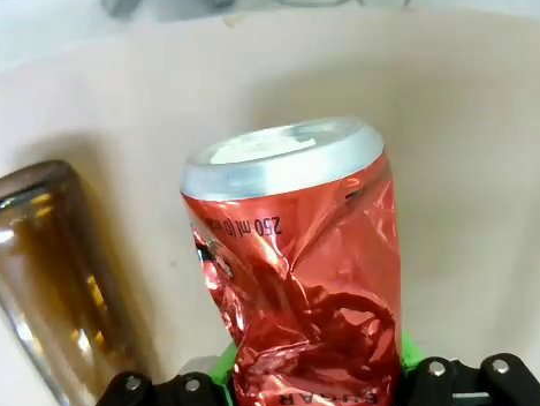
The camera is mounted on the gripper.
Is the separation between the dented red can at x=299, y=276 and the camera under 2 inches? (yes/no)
no

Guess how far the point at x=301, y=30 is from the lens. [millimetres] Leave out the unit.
136

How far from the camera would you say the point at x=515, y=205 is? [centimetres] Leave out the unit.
14.2

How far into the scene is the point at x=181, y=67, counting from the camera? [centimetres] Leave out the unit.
14.9

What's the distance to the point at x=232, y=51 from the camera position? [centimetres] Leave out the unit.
14.3

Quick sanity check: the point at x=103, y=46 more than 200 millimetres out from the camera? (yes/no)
no

